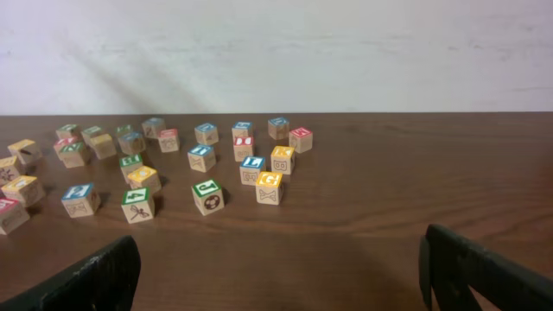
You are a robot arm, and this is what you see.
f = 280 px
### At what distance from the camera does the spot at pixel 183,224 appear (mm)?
340 mm

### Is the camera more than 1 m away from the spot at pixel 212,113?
Nope

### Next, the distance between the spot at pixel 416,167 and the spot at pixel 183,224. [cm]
34.0 cm

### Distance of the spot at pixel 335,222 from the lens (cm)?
33.0 cm

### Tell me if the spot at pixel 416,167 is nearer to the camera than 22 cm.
Nope

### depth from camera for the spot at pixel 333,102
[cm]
60.0 cm

